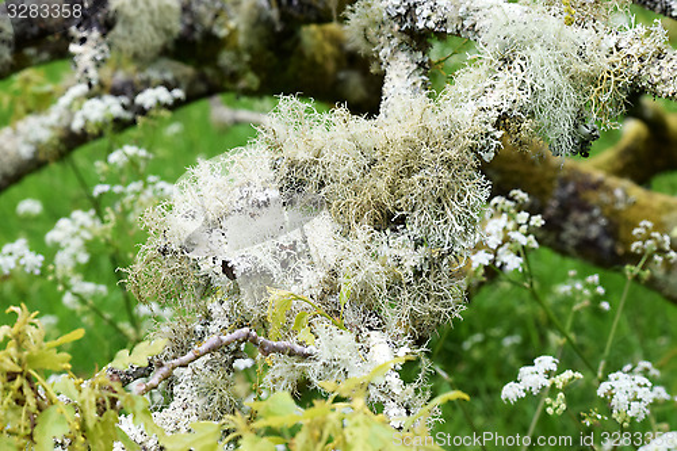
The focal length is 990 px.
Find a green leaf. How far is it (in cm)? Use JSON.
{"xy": [363, 379], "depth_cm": 52.4}
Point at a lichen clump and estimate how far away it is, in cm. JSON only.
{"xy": [333, 216], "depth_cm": 63.6}
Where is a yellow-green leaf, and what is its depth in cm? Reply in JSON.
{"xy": [436, 404], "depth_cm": 53.5}
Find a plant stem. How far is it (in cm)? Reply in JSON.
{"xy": [111, 247], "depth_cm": 104.2}
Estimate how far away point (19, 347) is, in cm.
54.7
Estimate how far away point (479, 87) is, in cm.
65.7
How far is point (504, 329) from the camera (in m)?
1.343
